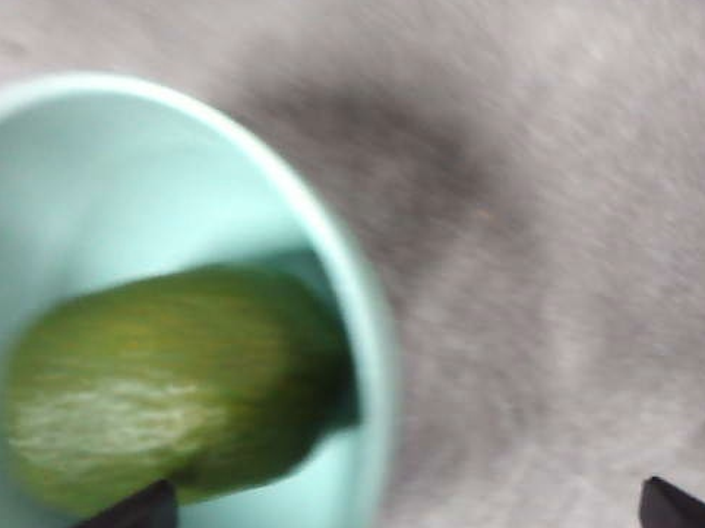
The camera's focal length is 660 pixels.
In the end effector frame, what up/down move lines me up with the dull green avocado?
23 millimeters up
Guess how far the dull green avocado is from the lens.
118 millimeters
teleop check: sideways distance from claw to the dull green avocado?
38 millimeters left
